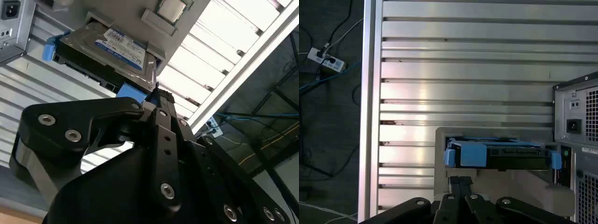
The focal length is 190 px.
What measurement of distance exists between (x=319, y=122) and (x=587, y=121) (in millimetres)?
1357

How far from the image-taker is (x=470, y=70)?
1.161ft

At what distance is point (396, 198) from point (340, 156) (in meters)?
1.011

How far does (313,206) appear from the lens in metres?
1.155

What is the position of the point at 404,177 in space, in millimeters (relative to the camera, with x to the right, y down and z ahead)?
(-81, 119, 347)

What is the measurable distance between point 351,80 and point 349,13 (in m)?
0.452

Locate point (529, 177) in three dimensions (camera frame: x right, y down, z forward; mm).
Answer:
(120, 92, 266)

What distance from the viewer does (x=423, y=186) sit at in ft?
1.135

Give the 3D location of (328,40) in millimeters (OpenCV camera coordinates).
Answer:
(-779, -480, 1199)

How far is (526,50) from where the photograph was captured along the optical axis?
35.5cm

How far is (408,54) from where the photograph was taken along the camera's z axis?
35.5 centimetres

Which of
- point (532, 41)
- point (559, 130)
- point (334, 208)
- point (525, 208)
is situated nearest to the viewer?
point (525, 208)

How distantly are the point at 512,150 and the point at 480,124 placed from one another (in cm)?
15.6

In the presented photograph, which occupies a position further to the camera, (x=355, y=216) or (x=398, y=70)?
(x=355, y=216)

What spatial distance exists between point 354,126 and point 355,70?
0.359 m

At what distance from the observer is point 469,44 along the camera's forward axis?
35.6 centimetres

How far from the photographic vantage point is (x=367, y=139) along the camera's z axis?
34.7 cm

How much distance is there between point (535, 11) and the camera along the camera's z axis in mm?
358

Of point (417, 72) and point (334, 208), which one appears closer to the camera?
point (417, 72)

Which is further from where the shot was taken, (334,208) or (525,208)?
(334,208)

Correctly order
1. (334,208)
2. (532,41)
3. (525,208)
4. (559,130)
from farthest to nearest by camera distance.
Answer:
(334,208) > (532,41) > (559,130) > (525,208)

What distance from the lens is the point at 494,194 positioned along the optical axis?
33.4cm

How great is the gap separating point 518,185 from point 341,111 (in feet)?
3.863
